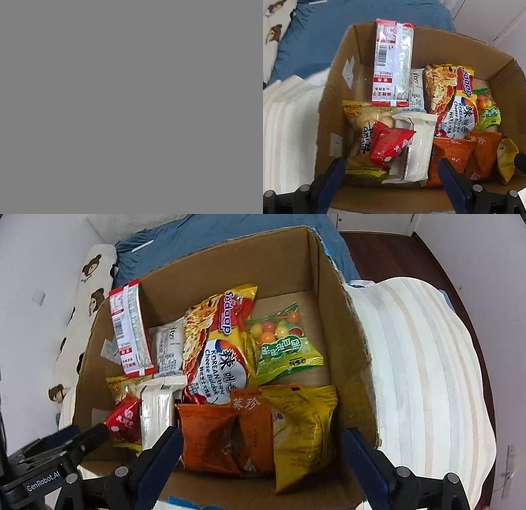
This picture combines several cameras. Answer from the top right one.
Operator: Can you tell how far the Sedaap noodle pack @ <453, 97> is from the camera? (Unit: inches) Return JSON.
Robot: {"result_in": 8.5}
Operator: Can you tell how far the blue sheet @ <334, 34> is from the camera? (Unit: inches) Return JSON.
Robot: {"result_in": 25.1}
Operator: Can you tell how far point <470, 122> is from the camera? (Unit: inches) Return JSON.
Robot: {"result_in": 8.3}
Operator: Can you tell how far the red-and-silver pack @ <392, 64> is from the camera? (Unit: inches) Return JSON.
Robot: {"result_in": 7.3}
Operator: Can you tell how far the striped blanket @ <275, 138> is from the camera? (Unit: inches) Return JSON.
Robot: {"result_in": 6.6}
